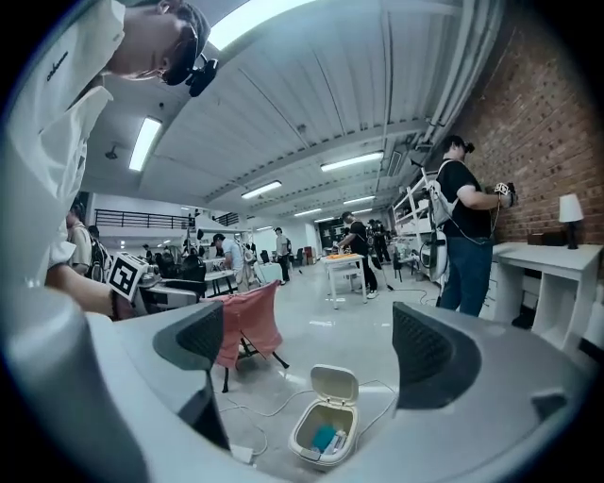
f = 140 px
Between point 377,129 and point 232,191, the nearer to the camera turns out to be point 377,129.
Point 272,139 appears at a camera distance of 2.10 metres.
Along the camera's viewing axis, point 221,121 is 1.48 metres out.
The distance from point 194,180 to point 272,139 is 2.19 metres.
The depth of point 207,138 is 1.69 metres.
